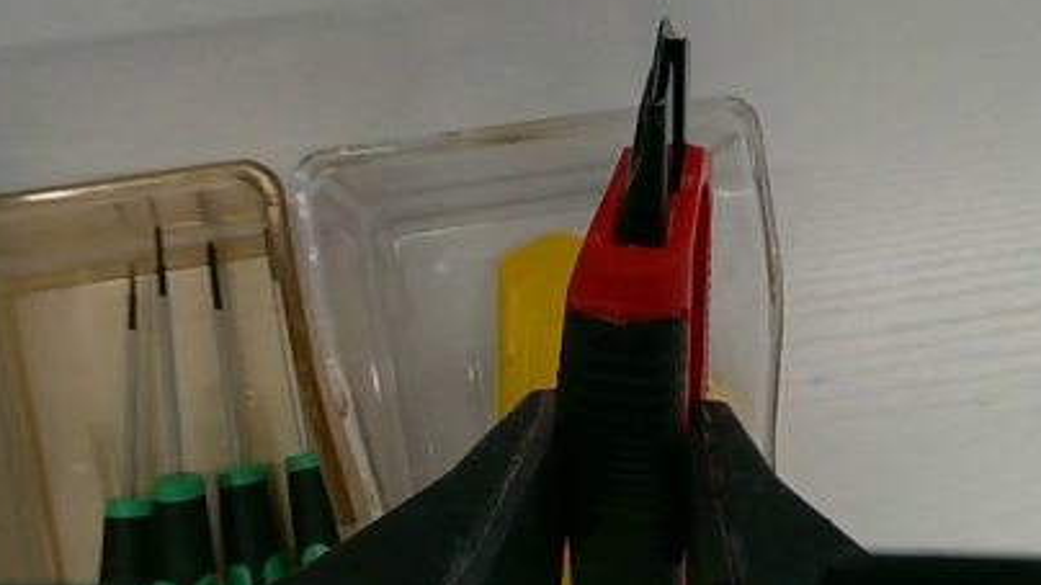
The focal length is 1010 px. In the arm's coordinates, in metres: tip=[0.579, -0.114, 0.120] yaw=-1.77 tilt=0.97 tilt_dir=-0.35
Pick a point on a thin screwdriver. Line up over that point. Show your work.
Thin screwdriver: at (253, 560)
Going straight down, the gripper lands at: (622, 419)
Gap right in the image ~ -0.063 m
Gap up in the image ~ -0.032 m
Image right, in the arm's axes = (cos(yaw), sin(yaw)) = (cos(-1.77), sin(-1.77)) = (-0.198, -0.980)
Image up, in the arm's axes = (-sin(yaw), cos(yaw)) = (0.980, -0.198)
Move = gap right * image right + gap up * image up = -0.063 * (-0.198, -0.980) + (-0.032) * (0.980, -0.198) = (-0.019, 0.068) m
New position = tip + move = (0.579, -0.114) + (-0.019, 0.068) = (0.560, -0.046) m
Distance to move = sqrt((-0.019)**2 + 0.068**2) = 0.071 m
Lined up already (within 0.02 m)? 0.071 >= 0.02, so no
